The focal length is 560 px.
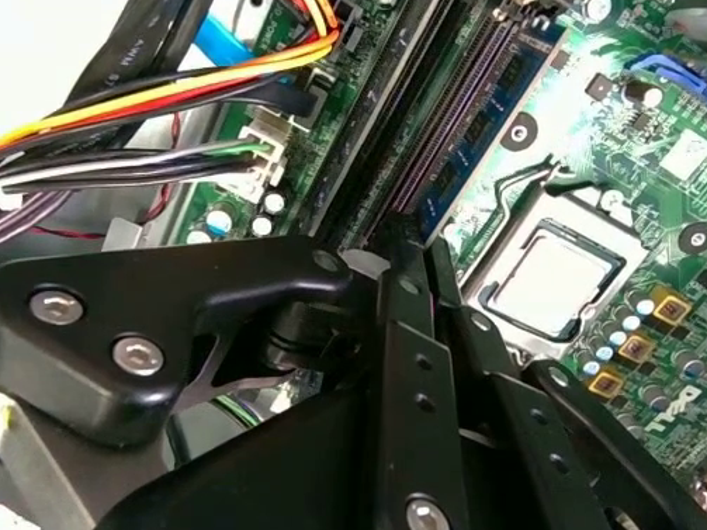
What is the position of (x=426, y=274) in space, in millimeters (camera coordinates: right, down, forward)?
(18, 2, 135)

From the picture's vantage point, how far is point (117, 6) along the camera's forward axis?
171 millimetres

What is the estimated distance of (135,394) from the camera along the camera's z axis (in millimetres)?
70

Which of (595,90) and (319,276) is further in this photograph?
(595,90)

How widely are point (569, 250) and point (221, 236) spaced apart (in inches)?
4.49

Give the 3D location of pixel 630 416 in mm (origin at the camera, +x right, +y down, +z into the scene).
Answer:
(112, 62, 219)

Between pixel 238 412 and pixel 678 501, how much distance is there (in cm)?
15.8

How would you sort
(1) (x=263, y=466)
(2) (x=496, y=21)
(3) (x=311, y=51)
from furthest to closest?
(2) (x=496, y=21) > (3) (x=311, y=51) > (1) (x=263, y=466)

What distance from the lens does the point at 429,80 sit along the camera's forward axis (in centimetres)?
16.0

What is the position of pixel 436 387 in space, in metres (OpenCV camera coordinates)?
(0.014, 0.020, 0.090)

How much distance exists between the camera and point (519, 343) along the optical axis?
19.8cm

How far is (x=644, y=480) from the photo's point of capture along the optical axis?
0.098 metres

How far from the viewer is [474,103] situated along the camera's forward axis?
163 mm

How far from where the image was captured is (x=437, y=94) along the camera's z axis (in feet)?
0.531

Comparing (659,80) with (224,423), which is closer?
(659,80)

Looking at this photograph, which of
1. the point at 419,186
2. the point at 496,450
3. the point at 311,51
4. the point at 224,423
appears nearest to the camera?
the point at 496,450

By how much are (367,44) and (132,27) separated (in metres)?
0.071

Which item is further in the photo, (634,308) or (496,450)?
(634,308)

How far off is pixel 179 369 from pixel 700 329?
0.199 metres

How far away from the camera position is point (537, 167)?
175 mm

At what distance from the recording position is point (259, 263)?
10.7 cm

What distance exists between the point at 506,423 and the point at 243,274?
2.08 inches

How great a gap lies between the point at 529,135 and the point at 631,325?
7.8 centimetres
